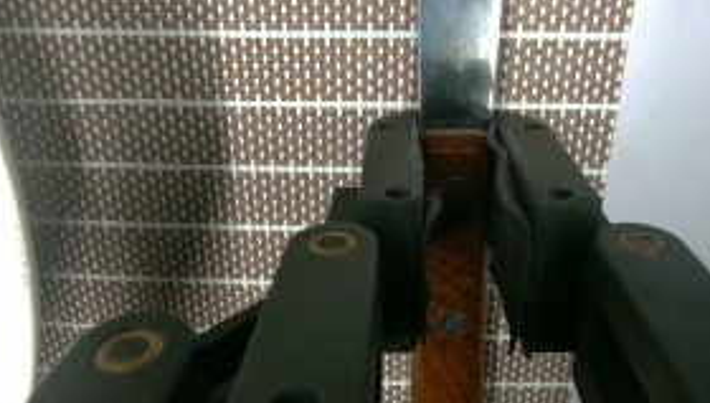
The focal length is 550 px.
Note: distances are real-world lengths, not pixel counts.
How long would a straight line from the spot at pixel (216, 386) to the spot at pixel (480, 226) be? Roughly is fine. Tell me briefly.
About 5 centimetres, straight-line.
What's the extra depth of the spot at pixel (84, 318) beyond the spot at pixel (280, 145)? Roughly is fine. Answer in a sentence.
The spot at pixel (84, 318) is 2 centimetres farther back.
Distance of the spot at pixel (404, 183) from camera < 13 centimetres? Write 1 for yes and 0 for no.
1
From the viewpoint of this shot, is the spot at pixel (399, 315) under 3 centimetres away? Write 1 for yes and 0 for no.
0
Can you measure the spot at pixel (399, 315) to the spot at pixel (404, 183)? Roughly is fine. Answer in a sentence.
I'd say 2 centimetres.
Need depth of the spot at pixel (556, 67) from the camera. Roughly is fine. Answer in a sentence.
I'd say 10 centimetres.
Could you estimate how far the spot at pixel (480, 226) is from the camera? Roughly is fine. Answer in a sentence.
The camera is 9 centimetres from the spot at pixel (480, 226).
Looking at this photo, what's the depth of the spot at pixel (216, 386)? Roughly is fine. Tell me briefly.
7 centimetres or so.
